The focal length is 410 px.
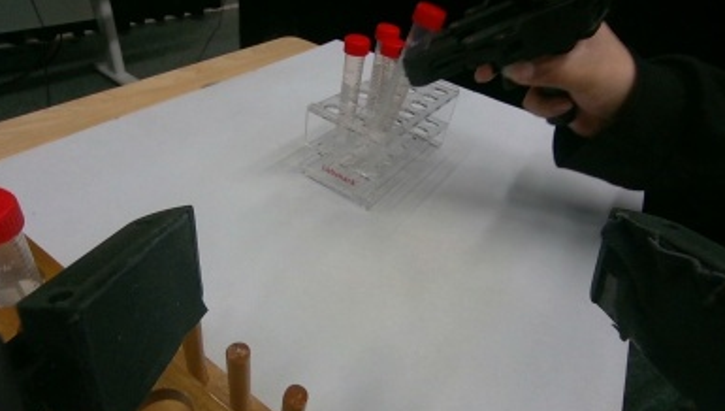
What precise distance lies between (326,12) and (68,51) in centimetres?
133.7

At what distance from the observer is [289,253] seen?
12.51 inches

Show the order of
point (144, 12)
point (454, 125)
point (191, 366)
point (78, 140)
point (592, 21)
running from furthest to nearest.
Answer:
1. point (144, 12)
2. point (454, 125)
3. point (78, 140)
4. point (592, 21)
5. point (191, 366)

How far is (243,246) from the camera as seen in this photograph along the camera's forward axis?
12.44 inches

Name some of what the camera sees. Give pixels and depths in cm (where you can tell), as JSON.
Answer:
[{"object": "clear rack", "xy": [373, 146]}, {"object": "tube", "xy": [424, 19], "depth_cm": 27.7}]

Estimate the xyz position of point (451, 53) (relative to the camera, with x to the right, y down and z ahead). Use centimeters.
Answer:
(6.2, -10.6, 28.6)

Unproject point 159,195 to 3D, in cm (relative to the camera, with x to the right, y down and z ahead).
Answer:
(-17.2, -0.9, 34.4)

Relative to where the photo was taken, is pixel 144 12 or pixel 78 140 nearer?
pixel 78 140

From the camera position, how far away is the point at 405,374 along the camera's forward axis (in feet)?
0.839

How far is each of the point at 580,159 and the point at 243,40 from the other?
1.484 metres

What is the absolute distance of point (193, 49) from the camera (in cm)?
204.3

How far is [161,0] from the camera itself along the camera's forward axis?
2.196 metres

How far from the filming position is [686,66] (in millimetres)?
315

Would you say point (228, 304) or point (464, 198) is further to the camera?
point (464, 198)

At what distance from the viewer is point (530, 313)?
30.8 cm

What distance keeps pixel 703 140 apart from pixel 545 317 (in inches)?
7.15

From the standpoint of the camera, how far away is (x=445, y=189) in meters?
0.416

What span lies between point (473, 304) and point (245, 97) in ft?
1.180
